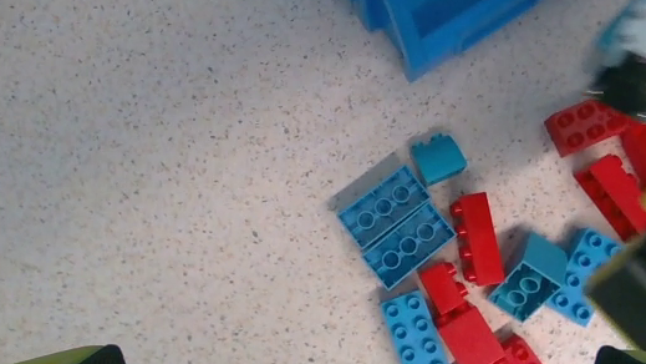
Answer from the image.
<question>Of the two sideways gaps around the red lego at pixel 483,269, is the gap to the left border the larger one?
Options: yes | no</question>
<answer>yes</answer>
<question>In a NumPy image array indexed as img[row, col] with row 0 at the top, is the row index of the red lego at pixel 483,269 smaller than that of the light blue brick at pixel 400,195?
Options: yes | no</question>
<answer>no</answer>
